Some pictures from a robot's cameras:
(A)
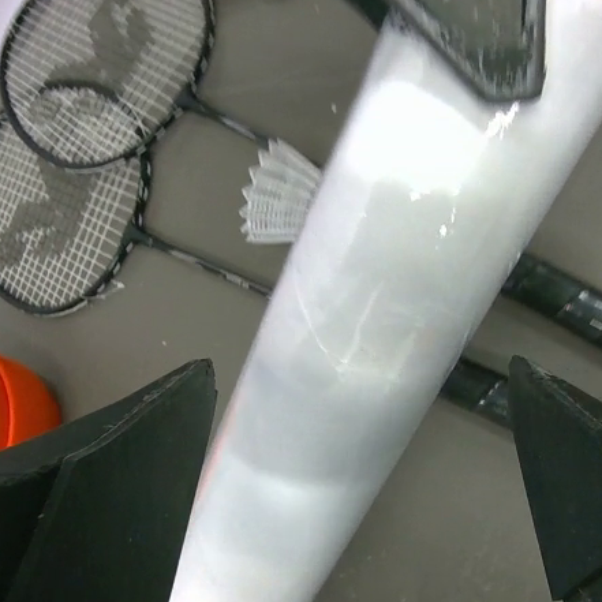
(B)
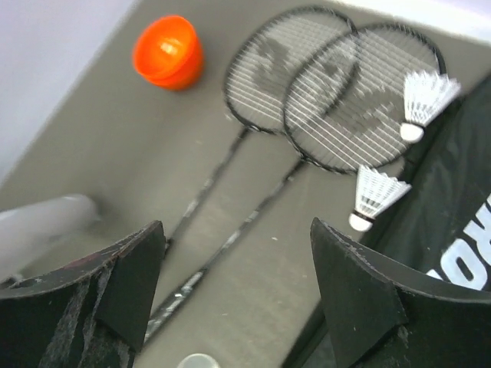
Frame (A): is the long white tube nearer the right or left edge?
right
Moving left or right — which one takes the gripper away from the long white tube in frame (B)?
right
